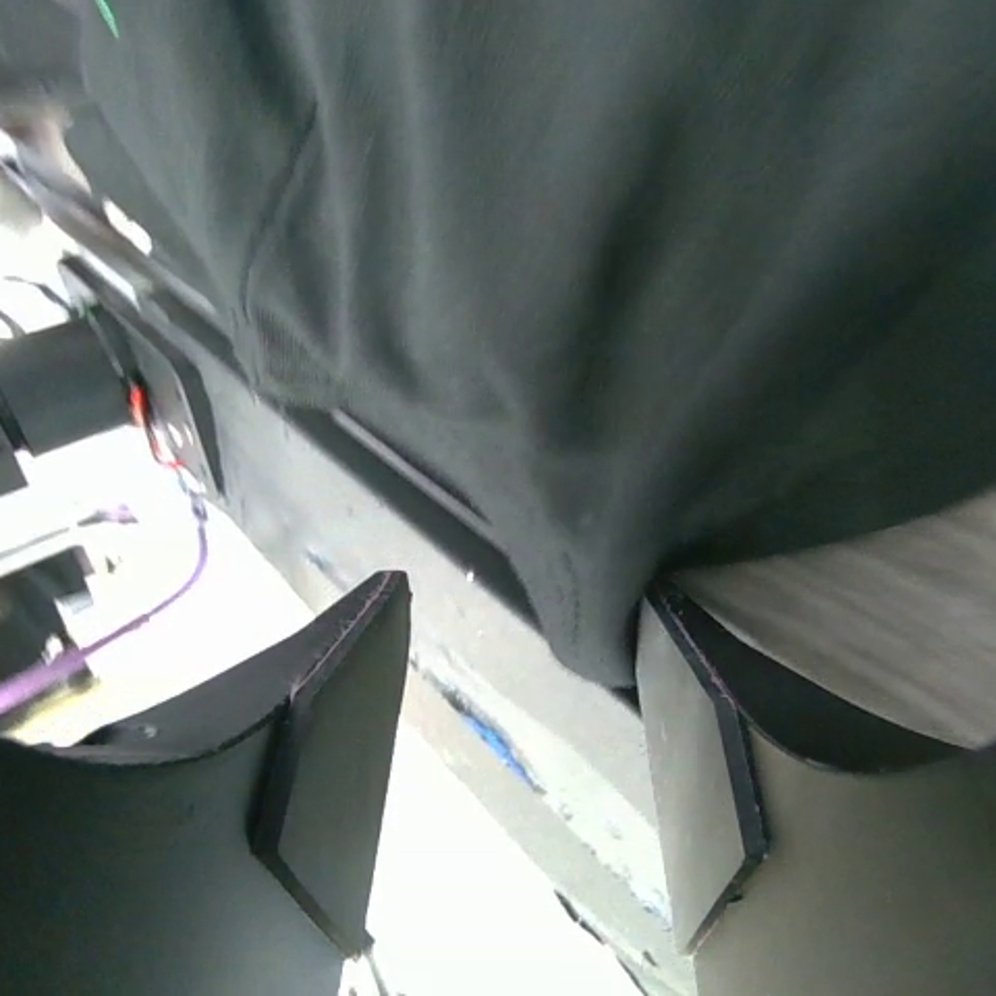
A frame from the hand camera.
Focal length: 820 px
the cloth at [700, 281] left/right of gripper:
right
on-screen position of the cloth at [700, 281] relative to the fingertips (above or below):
above
